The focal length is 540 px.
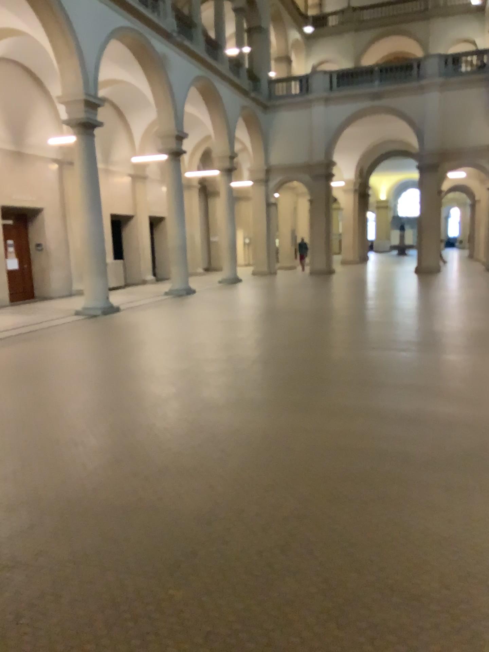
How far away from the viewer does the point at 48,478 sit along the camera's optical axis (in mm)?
3564

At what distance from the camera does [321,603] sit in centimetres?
228

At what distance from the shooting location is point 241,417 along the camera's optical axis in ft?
15.1

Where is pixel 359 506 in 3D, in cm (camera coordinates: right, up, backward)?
(66, -108, -307)

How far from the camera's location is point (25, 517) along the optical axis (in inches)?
121

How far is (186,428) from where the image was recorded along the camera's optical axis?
4.41 m

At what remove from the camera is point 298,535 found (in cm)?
280

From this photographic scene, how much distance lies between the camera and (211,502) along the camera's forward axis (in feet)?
10.4

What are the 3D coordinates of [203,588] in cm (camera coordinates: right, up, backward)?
(-18, -121, -241)

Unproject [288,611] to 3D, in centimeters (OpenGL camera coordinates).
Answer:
(19, -122, -225)

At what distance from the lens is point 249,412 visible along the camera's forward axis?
15.5 ft

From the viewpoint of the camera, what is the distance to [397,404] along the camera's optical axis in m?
4.82

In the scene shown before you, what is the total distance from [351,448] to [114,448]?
5.78 ft

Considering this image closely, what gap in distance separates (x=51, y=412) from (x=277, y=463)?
227 centimetres

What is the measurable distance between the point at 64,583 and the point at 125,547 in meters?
0.35

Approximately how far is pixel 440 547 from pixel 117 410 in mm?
3071

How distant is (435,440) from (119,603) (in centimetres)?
260
